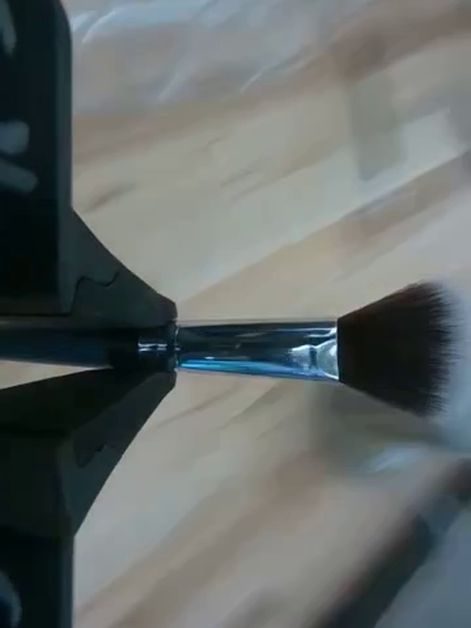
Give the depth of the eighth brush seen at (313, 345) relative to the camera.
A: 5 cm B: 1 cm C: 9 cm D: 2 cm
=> C
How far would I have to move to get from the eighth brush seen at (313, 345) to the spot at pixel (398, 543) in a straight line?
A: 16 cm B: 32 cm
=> B
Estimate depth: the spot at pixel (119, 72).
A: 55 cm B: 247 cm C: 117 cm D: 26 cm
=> D
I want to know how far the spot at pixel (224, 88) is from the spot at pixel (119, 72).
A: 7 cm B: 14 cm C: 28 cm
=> A
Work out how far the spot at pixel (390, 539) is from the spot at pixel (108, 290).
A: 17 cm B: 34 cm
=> B
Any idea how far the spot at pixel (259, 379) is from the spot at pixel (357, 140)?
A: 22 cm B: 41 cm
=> A
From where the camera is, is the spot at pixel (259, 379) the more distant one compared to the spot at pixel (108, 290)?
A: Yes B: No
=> A
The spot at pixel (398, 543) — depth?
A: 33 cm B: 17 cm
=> A
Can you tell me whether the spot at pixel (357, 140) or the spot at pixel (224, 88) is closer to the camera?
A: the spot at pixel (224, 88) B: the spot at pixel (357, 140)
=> A
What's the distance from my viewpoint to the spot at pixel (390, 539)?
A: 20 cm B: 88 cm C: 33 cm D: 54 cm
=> C
